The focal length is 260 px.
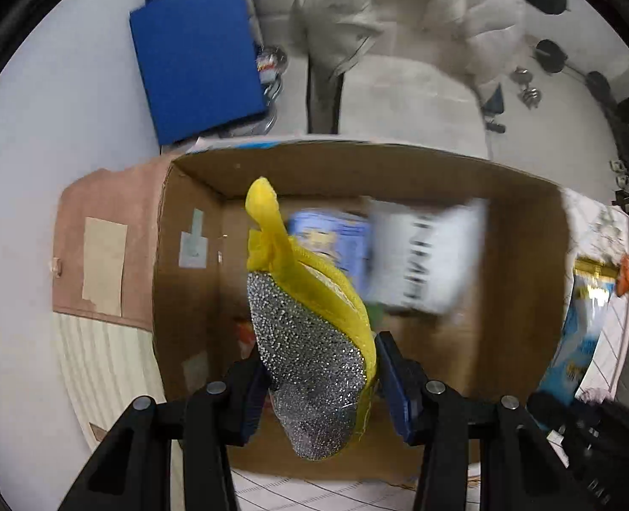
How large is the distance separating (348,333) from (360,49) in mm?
696

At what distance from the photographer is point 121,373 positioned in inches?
10.54

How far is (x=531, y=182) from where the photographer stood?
150 millimetres

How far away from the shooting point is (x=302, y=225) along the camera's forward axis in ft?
0.72

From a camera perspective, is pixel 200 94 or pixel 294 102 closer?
pixel 200 94

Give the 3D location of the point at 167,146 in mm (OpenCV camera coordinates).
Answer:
(-387, -292, 564)

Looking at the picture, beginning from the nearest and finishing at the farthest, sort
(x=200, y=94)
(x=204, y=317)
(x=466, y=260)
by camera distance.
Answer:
1. (x=466, y=260)
2. (x=204, y=317)
3. (x=200, y=94)

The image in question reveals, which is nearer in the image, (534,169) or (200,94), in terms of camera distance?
(200,94)

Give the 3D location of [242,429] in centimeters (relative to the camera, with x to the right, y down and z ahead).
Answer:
(-2.1, 4.8, 5.9)

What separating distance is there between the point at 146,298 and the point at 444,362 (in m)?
0.35

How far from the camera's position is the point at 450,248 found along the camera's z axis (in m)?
0.19

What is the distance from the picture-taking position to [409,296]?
0.639 feet

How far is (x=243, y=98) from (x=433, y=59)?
20.70 inches

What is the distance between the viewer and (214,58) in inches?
17.35

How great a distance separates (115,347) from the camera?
0.27m

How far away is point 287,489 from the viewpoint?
0.25 m

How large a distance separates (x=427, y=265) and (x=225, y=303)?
0.20 m

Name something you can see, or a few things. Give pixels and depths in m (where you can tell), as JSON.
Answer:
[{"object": "blue mat", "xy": [198, 61], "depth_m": 0.435}, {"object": "chair", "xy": [406, 39]}, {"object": "yellow-and-silver scouring sponge", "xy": [309, 342], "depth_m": 0.086}, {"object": "open cardboard box", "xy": [530, 286], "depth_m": 0.185}]
